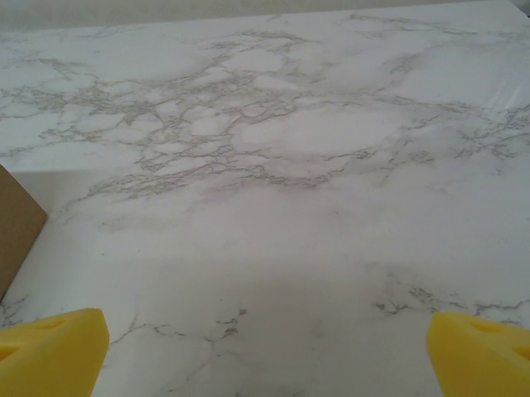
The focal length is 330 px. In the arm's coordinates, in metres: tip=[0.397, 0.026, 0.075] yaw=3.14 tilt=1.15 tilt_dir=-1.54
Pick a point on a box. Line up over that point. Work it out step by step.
Box: pixel (15, 227)
Spot straight below the gripper: (277, 379)
Offset right in the image ≈ -0.144 m
Offset up in the image ≈ 0.073 m
Image right, in the arm's axes = (cos(yaw), sin(yaw)) = (cos(3.14), sin(3.14)) = (-1.000, 0.002)
Image up, in the arm's axes = (-sin(yaw), cos(yaw)) = (-0.002, -1.000)
Move = offset right · image right + offset up · image up = -0.144 · (-1.000, 0.002) + 0.073 · (-0.002, -1.000) = (0.144, -0.073) m
New position = tip + move = (0.397, 0.026) + (0.144, -0.073) = (0.541, -0.047) m
Distance to move = √(0.144² + (-0.073)²) = 0.161 m
Already lined up (within 0.02 m)? 0.161 ≥ 0.02, so no
